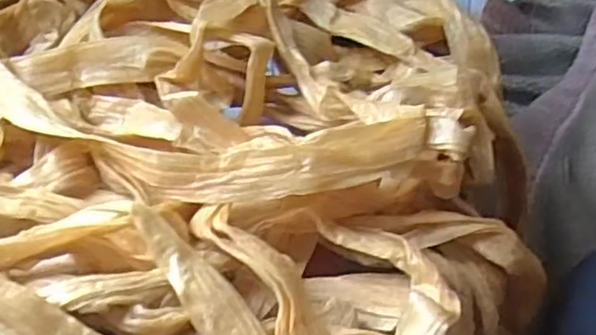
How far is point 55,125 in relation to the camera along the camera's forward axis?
13.94 inches

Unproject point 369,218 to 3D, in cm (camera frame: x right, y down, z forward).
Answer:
(3.6, 2.6, 36.7)

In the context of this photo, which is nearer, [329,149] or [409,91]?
[329,149]

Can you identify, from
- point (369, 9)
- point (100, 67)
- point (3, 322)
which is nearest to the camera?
point (3, 322)

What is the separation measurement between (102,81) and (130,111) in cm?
2.8

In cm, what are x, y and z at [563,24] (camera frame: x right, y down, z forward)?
(38.5, -21.3, 105.9)

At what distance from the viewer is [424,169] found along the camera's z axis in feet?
1.188

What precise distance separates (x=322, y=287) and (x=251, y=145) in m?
0.087

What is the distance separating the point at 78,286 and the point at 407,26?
310 mm

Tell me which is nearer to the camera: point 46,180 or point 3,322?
point 3,322

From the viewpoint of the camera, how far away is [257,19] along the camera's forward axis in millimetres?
467

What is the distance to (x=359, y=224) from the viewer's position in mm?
365

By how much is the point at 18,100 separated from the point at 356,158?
19.1 cm

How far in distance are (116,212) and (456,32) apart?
0.947 feet

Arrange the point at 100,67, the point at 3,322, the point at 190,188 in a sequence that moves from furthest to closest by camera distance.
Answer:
the point at 100,67 → the point at 190,188 → the point at 3,322

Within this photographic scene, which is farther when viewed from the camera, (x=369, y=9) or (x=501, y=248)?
(x=369, y=9)

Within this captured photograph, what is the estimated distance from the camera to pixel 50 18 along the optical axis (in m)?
0.453

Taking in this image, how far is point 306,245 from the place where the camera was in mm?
366

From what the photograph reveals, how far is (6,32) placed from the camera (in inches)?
17.45

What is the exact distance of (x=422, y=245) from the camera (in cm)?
37.3

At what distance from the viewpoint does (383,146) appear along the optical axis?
1.136 feet

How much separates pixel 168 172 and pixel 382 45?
0.214 metres

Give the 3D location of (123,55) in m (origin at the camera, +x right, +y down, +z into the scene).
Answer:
(-0.110, -0.071, 0.412)
